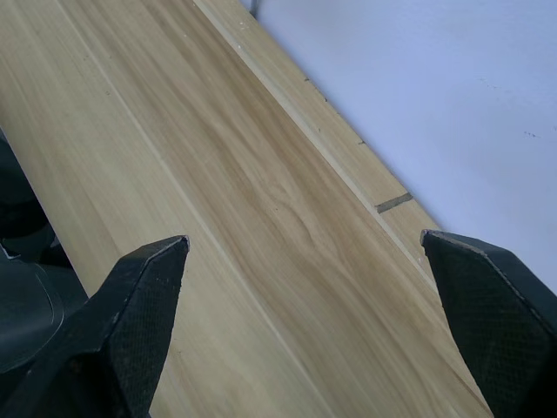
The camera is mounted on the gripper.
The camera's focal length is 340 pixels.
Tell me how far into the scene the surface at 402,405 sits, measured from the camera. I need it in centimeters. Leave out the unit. 27.0
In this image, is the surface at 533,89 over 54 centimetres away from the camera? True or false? False
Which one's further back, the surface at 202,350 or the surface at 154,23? surface at 154,23
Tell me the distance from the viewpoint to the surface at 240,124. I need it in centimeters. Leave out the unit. 35.5
